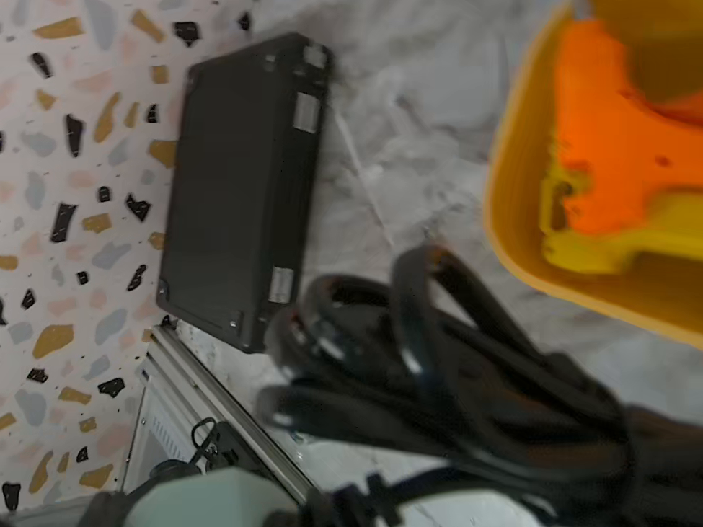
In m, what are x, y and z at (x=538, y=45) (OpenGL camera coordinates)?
(0.100, 0.117, -0.311)

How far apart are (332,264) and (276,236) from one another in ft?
0.195

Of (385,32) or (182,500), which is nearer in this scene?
(182,500)

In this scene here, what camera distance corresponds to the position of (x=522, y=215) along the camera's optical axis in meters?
0.329

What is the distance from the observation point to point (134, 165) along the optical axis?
1.981 feet

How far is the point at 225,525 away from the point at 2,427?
2.322 feet

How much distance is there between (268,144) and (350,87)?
0.315 feet

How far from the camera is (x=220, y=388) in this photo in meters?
0.597

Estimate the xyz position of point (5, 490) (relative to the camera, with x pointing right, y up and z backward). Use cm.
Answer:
(-49.6, -31.1, -61.0)

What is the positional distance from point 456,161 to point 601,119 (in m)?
0.142

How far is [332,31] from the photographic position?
50.4cm

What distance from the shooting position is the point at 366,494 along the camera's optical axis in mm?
83

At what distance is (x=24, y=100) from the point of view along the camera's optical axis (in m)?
0.484

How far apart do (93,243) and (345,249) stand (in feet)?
1.183

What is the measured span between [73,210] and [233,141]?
25.1 centimetres

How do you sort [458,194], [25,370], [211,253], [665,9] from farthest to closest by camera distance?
1. [25,370]
2. [211,253]
3. [458,194]
4. [665,9]

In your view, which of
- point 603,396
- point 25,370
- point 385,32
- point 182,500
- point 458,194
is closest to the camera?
point 182,500

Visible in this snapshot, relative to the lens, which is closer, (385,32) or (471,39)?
(471,39)

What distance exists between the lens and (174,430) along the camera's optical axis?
0.641 metres

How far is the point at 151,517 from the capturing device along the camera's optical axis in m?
0.073

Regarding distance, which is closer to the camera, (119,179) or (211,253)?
(211,253)

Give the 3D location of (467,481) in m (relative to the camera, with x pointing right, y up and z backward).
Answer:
(0.016, -0.030, -0.081)

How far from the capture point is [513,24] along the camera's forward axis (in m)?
0.390
